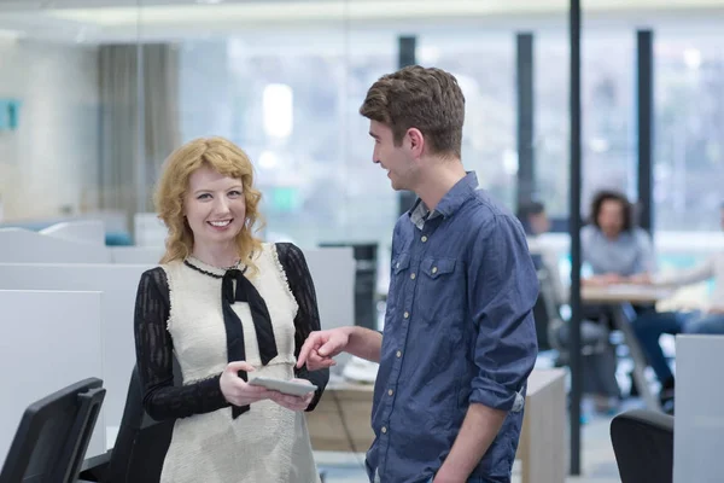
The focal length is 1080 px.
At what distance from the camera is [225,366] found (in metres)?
2.23

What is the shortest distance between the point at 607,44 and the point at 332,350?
17.8ft

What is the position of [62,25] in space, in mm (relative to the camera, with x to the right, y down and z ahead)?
(-1684, -1210, 6070)

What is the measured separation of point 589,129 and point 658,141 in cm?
53

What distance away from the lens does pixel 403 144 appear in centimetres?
188

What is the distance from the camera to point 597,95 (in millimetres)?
7836

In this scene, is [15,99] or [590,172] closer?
[15,99]

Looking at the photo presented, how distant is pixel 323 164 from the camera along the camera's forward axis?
5.96 meters

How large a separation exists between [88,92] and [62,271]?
118 inches

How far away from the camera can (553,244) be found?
6.26 m

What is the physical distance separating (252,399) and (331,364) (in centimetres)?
18

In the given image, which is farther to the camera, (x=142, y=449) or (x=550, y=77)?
(x=550, y=77)

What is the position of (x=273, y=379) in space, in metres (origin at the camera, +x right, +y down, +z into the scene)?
(-0.16, 0.25, 1.92)

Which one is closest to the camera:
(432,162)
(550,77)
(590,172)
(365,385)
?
(432,162)

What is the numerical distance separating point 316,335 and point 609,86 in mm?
6113

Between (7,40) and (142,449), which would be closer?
(142,449)

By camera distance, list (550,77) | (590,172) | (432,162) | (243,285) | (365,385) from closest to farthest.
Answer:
(432,162) < (243,285) < (365,385) < (550,77) < (590,172)

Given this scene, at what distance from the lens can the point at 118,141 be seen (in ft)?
20.2

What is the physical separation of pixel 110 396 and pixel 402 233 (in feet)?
5.56

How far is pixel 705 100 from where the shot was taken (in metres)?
7.98

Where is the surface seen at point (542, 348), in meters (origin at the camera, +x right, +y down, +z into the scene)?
(1.11, 0.66, 6.64)

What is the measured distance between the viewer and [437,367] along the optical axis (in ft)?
6.14

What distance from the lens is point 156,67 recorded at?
610 centimetres
